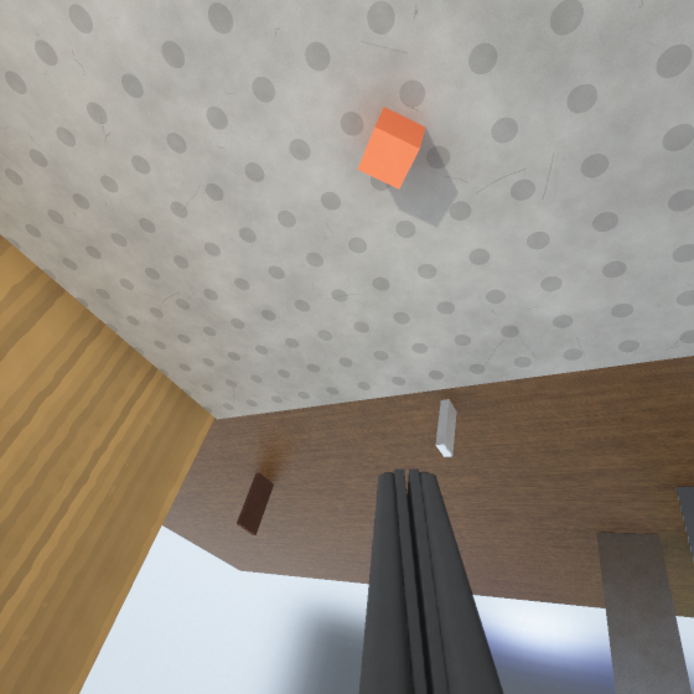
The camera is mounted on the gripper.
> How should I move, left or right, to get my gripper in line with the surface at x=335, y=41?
Left, no doubt.
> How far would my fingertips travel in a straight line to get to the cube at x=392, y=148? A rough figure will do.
That's about 28 centimetres.
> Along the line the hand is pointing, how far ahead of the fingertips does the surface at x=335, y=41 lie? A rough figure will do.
31 centimetres forward.
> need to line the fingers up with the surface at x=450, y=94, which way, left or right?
Easy: right.
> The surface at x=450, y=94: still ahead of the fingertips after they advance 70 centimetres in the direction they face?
No
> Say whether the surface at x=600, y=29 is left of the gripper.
No
